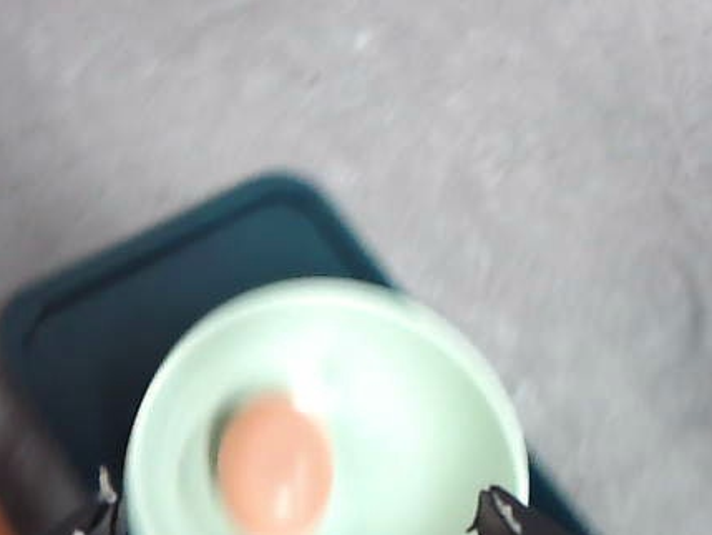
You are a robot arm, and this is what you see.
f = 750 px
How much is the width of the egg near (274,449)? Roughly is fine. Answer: 5 cm
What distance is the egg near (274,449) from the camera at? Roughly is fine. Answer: 31 cm
